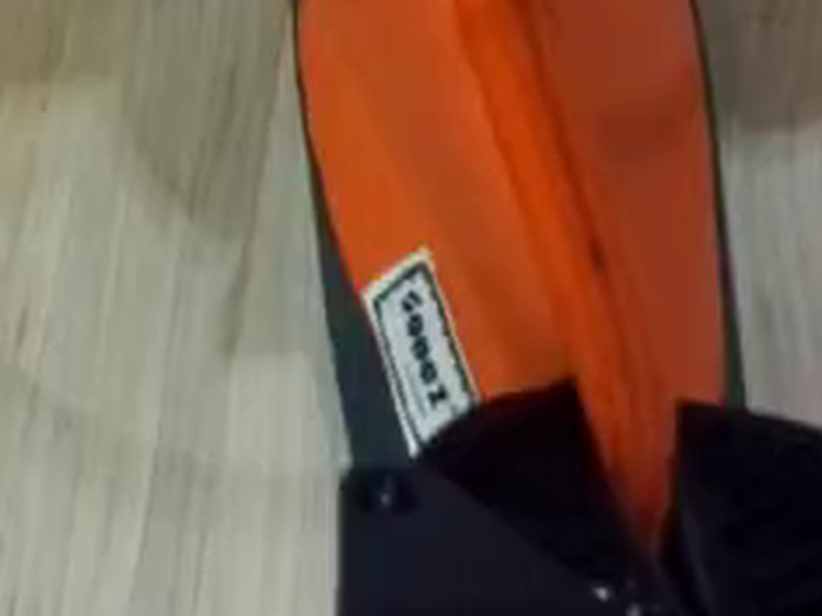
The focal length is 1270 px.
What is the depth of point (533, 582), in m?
0.133
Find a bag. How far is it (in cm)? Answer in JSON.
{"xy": [501, 26], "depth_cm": 20.7}
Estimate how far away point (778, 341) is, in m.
0.276
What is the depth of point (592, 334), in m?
0.191
